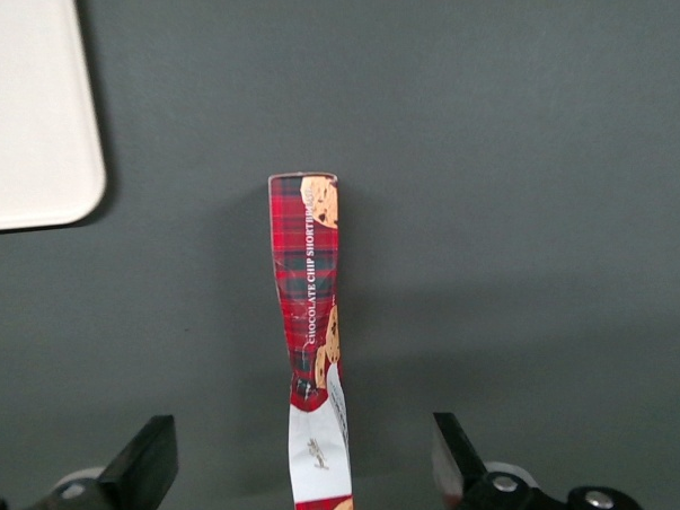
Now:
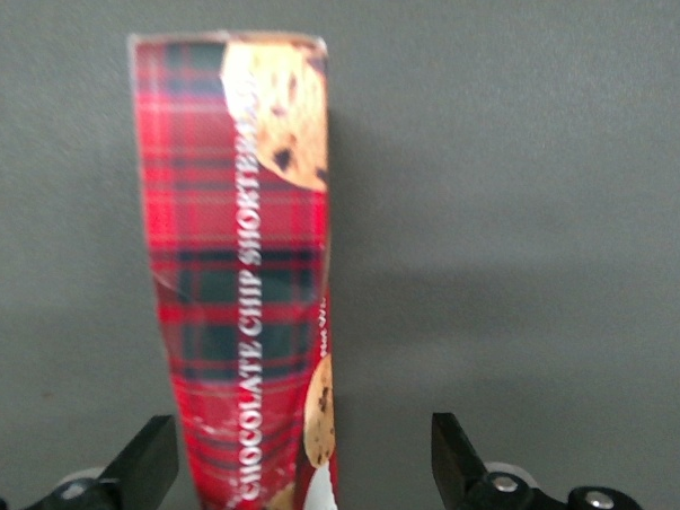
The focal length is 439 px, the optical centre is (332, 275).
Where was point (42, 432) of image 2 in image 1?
[184, 350]
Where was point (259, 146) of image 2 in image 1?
[313, 213]
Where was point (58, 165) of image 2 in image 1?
[198, 210]
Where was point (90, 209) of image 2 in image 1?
[213, 231]
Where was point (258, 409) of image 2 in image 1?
[314, 309]
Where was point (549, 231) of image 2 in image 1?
[452, 238]
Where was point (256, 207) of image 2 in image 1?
[312, 234]
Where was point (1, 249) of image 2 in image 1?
[168, 253]
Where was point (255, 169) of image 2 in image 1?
[312, 221]
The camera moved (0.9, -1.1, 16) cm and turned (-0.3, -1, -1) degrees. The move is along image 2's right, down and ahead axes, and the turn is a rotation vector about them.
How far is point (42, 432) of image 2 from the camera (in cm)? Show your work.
Same point in image 1: (184, 350)
Lens distortion: small
Corrected for the turn = (184, 350) rotated by (0.3, 1, 1) degrees = (191, 345)
Parallax in x = 191 - 42 = 149 px
Pixels from centre = 191 - 332 = -141 px
Depth = (focal length · move right - pixels from centre · move ahead) / parallax = (439 · 0.9 - (-141) · 16) / 149 = (395.1 - (-2256)) / 149 = 2651.1 / 149 = 17.8 cm
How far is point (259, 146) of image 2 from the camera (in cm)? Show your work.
Same point in image 1: (313, 213)
Lens distortion: small
Corrected for the turn = (313, 213) rotated by (0.3, 1, 1) degrees = (322, 210)
Parallax in y = 210 - 146 = 64 px
Pixels from centre = 210 - 275 = -65 px
Depth = (focal length · move down - pixels from centre · move ahead) / parallax = (439 · (-1.1) - (-65) · 16) / 64 = (-482.9 - (-1040)) / 64 = 557.1 / 64 = 8.7 cm
